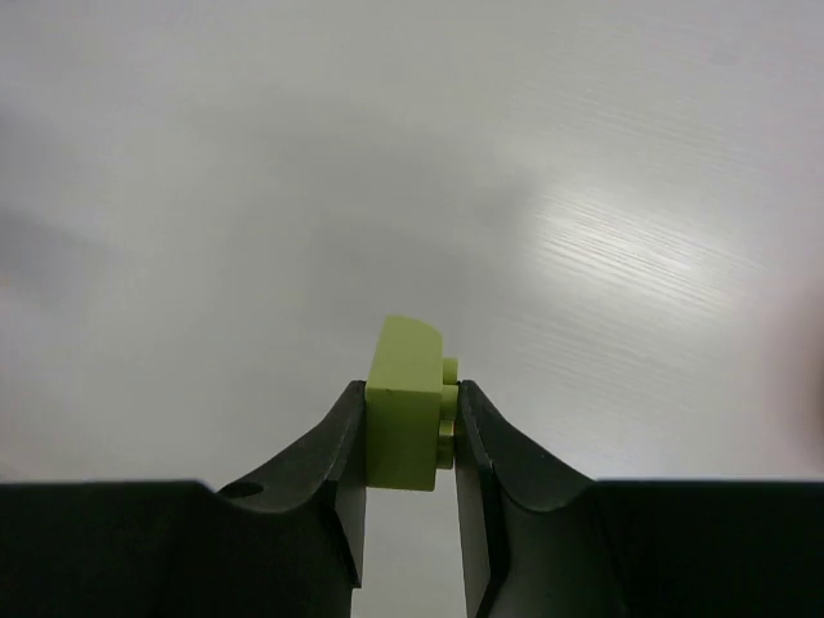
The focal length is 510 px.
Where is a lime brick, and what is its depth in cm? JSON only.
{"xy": [410, 412], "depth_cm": 12.2}
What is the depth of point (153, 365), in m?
0.40
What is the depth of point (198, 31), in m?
0.34
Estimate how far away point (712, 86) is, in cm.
29.9
